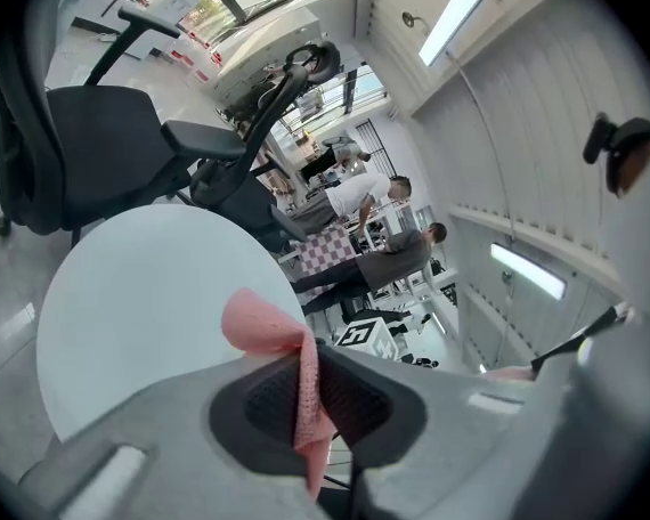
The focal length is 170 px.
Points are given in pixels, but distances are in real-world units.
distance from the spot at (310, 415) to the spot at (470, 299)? 4.67m
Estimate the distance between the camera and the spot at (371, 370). 0.07m
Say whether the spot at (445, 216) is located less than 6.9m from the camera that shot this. Yes
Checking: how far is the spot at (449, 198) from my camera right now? 3.00m
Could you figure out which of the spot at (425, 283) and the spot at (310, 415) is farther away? The spot at (425, 283)
